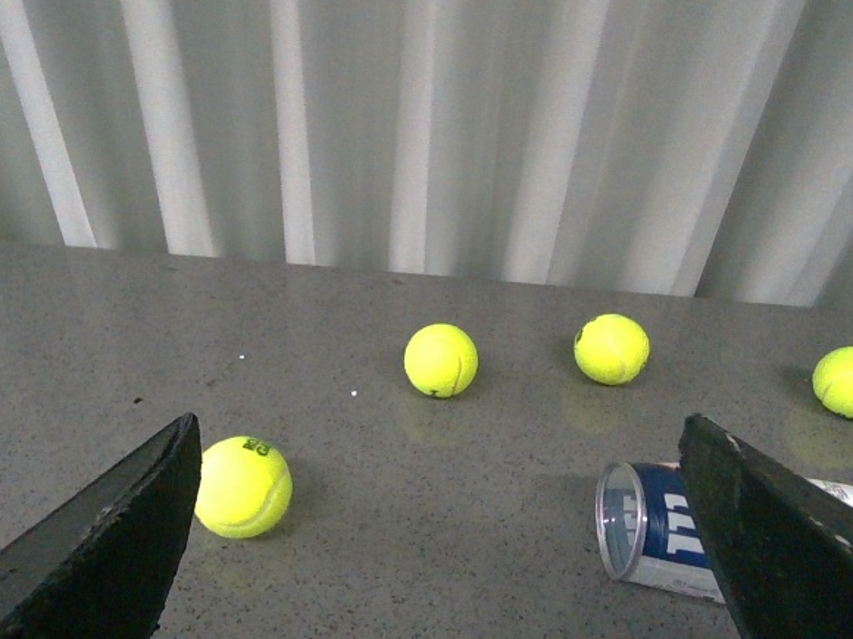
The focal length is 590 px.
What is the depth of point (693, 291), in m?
0.754
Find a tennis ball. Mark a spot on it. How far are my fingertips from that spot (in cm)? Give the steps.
Where the fingertips would meet: at (433, 440), depth ≈ 10.2 cm
Tennis ball: at (243, 498), depth ≈ 37.8 cm
Ahead = object depth - fingertip depth = 37.8 - 10.2 = 27.6 cm
Right of the fingertips ≈ -9.8 cm
Down from the fingertips ≈ 9.6 cm
Straight-line distance = √(ahead² + right² + down²) = √(27.6² + (-9.8)² + 9.6²) = 30.8 cm
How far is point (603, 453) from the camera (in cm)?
49.7
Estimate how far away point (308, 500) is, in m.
0.436
